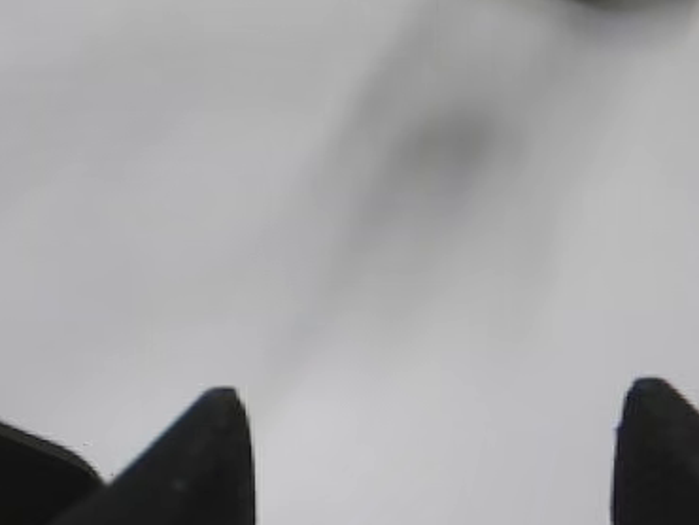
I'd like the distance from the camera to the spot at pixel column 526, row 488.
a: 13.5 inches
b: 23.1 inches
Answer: a
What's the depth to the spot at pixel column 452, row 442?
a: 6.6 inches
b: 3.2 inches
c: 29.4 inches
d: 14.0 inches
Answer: d
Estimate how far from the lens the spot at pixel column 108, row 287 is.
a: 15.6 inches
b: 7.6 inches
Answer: a
